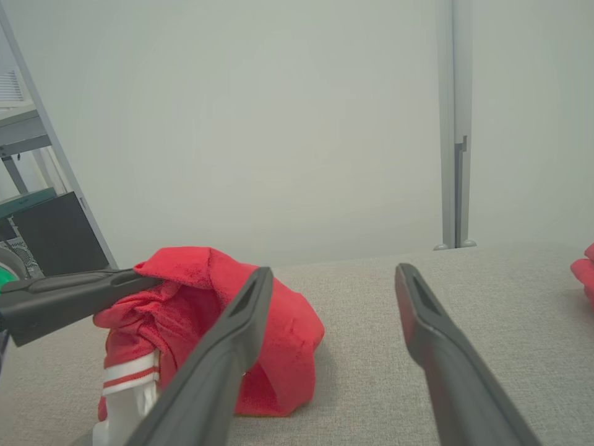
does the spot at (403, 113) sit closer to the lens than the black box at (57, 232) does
yes
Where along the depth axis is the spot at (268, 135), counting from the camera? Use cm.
roughly 75.8 centimeters
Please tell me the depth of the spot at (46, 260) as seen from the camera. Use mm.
roughly 1511 millimeters
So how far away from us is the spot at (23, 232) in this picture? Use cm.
roughly 142.2 centimeters
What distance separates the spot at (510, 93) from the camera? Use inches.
roughly 24.4 inches
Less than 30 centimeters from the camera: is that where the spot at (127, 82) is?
no
